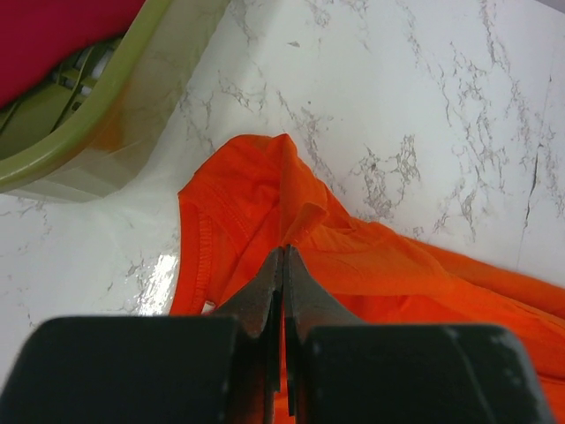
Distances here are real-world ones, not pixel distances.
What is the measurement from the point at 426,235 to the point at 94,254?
0.309 metres

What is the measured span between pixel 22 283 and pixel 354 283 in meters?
0.273

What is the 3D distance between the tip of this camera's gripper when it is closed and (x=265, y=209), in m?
0.165

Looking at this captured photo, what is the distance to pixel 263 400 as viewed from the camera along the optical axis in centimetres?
6.7

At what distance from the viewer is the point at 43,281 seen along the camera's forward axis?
11.07 inches

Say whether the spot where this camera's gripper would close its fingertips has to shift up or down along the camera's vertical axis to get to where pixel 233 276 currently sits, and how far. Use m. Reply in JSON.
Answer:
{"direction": "down", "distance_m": 0.036}

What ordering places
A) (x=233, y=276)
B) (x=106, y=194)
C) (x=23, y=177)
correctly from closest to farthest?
(x=23, y=177) < (x=106, y=194) < (x=233, y=276)

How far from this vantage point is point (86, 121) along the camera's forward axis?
5.57 inches

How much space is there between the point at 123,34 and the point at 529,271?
45.6cm

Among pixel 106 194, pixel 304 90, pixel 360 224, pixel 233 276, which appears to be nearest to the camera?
pixel 106 194

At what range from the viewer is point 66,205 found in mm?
291

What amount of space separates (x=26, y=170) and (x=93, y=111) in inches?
1.37

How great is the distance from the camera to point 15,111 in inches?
10.87

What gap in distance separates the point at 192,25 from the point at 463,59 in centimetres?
30.4

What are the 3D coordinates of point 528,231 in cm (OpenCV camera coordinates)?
(26.0, 2.0, 36.9)

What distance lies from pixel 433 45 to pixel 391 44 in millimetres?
49

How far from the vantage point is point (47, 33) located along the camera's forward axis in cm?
25.3

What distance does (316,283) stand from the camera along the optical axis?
10.2 centimetres

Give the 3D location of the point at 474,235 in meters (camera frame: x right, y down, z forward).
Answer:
(0.194, 0.023, 0.357)

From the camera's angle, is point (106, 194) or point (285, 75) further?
point (285, 75)

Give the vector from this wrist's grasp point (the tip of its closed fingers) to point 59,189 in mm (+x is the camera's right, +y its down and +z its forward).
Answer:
(-136, -33, 58)

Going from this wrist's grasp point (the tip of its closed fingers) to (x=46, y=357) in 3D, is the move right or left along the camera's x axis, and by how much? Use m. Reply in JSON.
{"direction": "left", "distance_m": 0.021}

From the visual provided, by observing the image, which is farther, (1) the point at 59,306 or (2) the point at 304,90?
(2) the point at 304,90

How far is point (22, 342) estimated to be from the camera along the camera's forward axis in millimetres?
274

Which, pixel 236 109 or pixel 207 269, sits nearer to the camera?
pixel 207 269

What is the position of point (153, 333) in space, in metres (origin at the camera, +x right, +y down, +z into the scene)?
(-0.013, 0.012, 0.034)

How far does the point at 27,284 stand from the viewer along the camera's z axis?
0.279 metres
